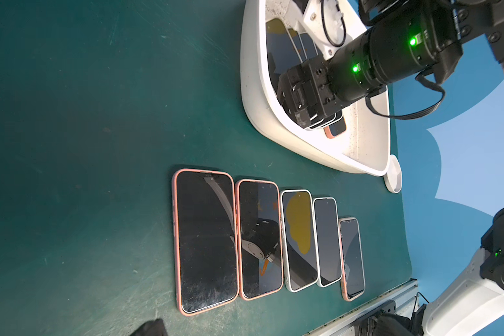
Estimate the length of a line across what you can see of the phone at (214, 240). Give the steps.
True span ≈ 7.3 cm
Endpoints: (174, 242), (236, 240)
Apparent span = √((236 - 174)² + (242 - 240)²) = 62 px
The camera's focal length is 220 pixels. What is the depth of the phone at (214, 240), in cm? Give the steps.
Depth = focal length × true span / apparent span = 220 × 7.3 / 62 = 25.9 cm
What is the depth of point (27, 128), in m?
0.171
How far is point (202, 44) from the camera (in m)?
0.277
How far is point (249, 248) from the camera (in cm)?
28.9
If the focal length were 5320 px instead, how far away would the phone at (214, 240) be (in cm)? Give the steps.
Depth = focal length × true span / apparent span = 5320 × 7.3 / 62 = 626.4 cm
